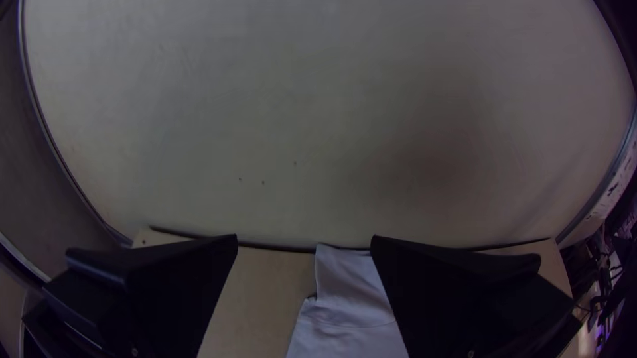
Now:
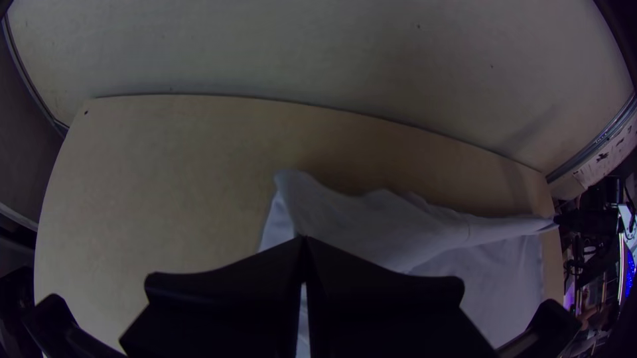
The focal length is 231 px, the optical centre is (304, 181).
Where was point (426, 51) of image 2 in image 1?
[416, 203]
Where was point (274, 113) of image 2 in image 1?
[298, 261]
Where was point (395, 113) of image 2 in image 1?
hidden
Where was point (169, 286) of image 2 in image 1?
on the gripper
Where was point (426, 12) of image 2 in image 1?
[414, 177]
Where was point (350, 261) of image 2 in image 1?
on the gripper
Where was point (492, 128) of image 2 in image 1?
[488, 232]
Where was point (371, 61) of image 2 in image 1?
[371, 219]
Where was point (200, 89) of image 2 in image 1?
[239, 236]
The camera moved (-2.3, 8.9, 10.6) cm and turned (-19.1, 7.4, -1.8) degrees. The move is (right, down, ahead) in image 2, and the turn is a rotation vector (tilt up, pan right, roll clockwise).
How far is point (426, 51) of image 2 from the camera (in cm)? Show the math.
Same point in image 1: (416, 203)
Lens distortion: too large to triangulate
Depth by eye: about 21.6 cm
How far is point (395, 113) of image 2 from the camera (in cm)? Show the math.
Same point in image 1: hidden, so can't triangulate
Depth by eye: about 31.8 cm
